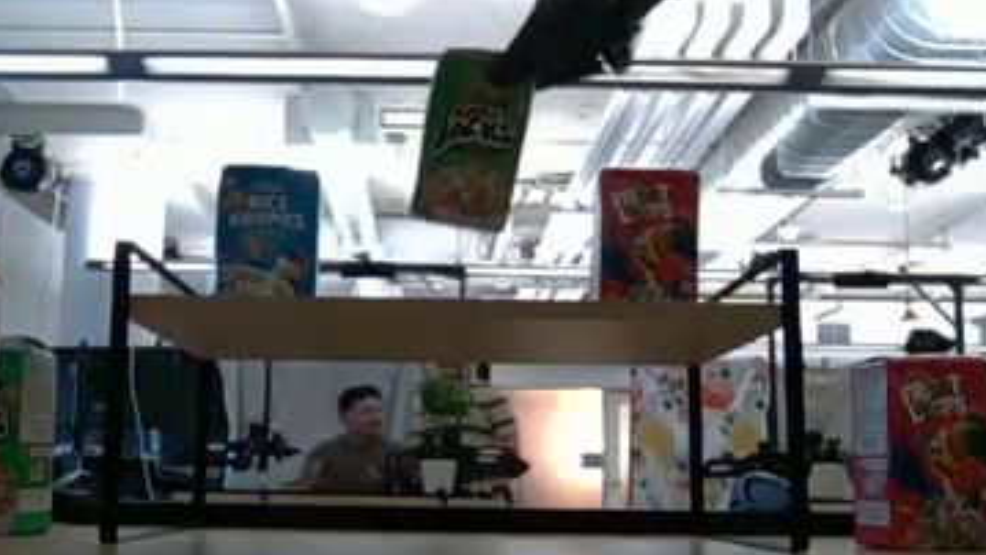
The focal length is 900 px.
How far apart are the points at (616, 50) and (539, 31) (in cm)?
12.6
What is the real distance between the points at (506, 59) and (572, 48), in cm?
4.9
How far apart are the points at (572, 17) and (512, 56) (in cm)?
5.5
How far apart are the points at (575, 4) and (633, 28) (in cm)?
7.2
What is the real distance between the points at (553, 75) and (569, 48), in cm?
6.0
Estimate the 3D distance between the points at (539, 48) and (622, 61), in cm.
9.9
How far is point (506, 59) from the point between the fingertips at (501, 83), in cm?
2.9
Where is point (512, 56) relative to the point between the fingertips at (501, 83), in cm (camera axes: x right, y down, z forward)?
0.5, -0.9, -3.1
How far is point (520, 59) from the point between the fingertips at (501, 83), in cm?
3.5
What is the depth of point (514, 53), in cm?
63.3
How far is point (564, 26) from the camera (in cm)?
61.8
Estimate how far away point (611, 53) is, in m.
0.724
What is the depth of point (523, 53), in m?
0.630
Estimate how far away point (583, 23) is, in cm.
59.3
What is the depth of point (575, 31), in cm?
60.7
